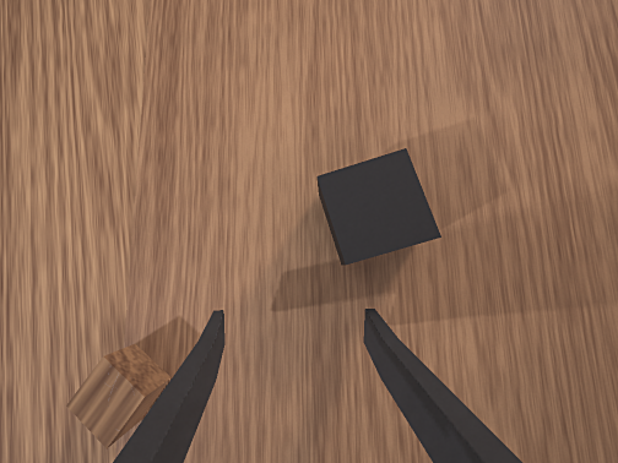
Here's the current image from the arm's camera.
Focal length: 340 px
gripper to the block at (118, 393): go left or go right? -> Left
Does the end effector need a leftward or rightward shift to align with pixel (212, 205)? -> Left
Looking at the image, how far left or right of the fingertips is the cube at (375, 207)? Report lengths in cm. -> Right 3.4 centimetres
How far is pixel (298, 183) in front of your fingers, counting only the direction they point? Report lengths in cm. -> Around 4.4 centimetres
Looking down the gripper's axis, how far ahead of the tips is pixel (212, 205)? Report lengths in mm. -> Around 47 millimetres
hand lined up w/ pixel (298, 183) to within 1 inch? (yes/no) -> No
